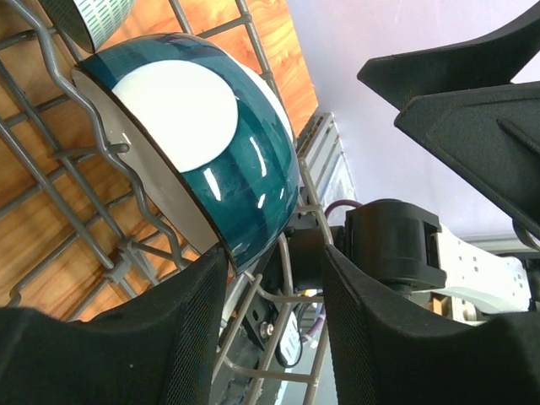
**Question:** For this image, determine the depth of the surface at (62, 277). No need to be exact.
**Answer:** Along the camera's viewing axis, the surface at (62, 277) is 18 cm out.

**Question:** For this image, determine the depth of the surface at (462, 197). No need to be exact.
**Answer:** Along the camera's viewing axis, the surface at (462, 197) is 63 cm out.

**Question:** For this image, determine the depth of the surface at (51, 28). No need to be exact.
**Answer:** Along the camera's viewing axis, the surface at (51, 28) is 18 cm out.

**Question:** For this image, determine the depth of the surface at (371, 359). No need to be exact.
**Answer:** Along the camera's viewing axis, the surface at (371, 359) is 6 cm out.

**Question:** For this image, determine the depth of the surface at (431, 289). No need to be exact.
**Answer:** Along the camera's viewing axis, the surface at (431, 289) is 31 cm out.

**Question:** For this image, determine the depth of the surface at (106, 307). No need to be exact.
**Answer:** Along the camera's viewing axis, the surface at (106, 307) is 20 cm out.

